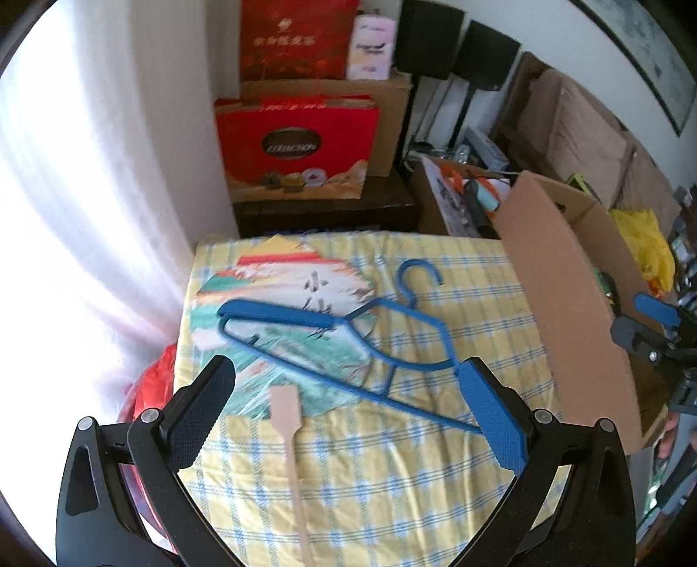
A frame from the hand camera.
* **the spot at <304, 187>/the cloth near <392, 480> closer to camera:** cloth near <392, 480>
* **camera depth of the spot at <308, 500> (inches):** 7
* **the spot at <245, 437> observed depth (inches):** 8
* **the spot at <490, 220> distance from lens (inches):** 24
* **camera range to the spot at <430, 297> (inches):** 11
